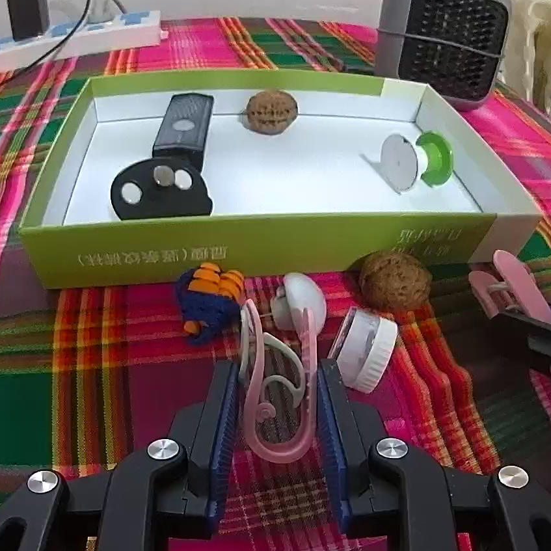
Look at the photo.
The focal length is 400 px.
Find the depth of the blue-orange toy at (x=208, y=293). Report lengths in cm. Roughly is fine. Maybe 14 centimetres.
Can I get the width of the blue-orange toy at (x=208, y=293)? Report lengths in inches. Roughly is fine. 1 inch
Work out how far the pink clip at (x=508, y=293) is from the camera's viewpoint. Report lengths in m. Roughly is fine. Close to 0.15 metres.
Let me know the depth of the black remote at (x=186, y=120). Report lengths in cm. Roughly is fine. 21 centimetres.
